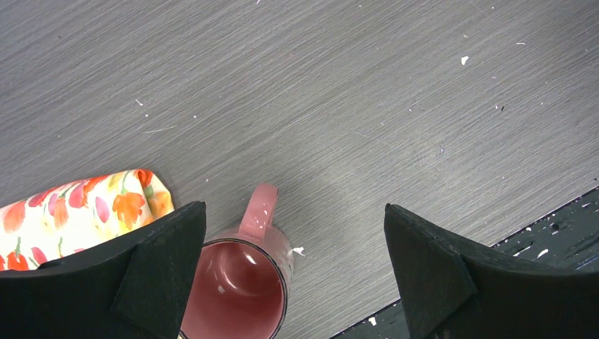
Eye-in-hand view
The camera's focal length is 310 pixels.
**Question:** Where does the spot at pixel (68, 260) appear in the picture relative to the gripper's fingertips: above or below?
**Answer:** Below.

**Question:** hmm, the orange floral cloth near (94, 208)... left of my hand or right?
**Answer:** left

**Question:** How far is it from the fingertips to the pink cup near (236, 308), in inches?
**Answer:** 7.4

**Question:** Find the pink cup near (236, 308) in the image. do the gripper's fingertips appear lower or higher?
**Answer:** Higher.

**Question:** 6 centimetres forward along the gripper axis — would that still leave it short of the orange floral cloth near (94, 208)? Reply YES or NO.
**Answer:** YES.

